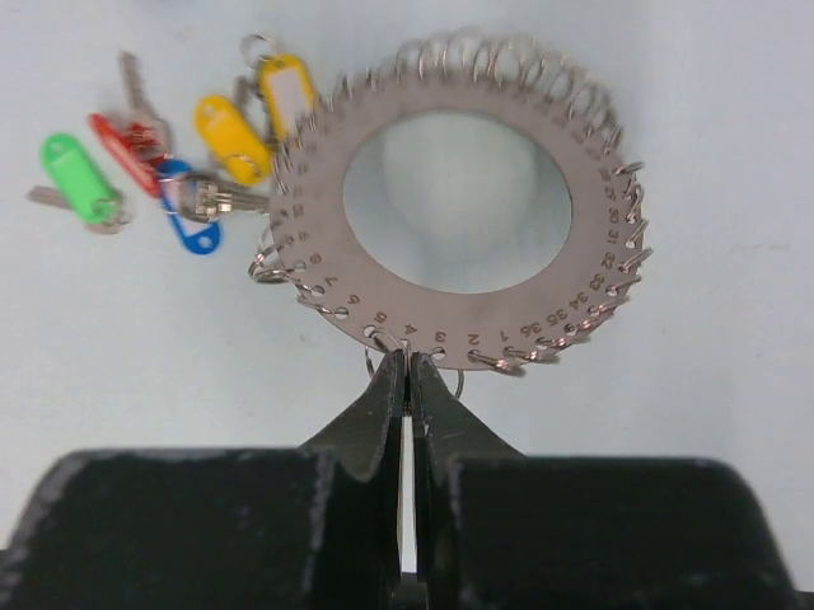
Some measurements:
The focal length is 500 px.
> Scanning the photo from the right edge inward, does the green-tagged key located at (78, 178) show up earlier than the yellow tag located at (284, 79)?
no
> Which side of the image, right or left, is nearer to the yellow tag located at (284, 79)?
left
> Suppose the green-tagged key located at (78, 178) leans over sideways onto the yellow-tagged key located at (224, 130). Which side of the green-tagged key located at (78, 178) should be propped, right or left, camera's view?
right
